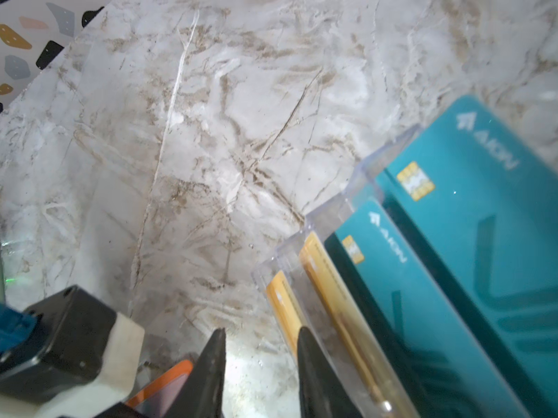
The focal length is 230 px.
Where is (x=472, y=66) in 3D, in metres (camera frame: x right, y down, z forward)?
(0.138, -0.097, 0.179)

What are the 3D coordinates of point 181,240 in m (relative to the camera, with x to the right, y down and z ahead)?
(-0.090, 0.027, 0.207)

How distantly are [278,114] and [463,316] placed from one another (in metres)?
0.181

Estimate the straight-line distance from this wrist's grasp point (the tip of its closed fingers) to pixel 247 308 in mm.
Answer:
90

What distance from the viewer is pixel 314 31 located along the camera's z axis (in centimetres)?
22.0

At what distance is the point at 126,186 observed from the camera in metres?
0.238

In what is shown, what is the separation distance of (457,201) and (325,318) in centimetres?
11.5

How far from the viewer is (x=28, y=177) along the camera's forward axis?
286mm

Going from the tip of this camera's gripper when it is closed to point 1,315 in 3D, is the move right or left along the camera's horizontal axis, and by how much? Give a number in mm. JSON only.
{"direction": "left", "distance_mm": 91}

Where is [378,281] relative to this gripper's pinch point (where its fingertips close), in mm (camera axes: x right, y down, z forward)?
(47, -23, 2)

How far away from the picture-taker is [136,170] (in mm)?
239

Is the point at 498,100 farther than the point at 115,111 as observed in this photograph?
No

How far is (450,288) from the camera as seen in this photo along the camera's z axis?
0.084m

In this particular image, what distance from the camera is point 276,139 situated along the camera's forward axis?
8.09 inches

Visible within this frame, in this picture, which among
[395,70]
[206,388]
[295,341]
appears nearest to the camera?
[206,388]

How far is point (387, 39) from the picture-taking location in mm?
200

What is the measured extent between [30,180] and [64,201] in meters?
0.083

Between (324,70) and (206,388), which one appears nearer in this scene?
(206,388)

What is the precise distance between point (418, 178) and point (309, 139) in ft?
0.407

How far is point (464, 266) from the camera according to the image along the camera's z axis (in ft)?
0.260

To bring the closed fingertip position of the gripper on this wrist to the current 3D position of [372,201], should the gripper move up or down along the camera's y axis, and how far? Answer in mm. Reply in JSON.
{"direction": "up", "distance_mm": 52}

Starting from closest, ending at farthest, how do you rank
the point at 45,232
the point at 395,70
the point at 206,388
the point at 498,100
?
the point at 206,388 → the point at 498,100 → the point at 395,70 → the point at 45,232

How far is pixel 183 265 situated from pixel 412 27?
26.5cm

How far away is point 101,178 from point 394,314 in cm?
29.9

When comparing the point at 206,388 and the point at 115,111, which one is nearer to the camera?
the point at 206,388

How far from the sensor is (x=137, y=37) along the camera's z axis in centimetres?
28.9

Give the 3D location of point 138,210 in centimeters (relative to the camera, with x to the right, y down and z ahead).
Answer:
(-14.2, 0.2, 22.7)
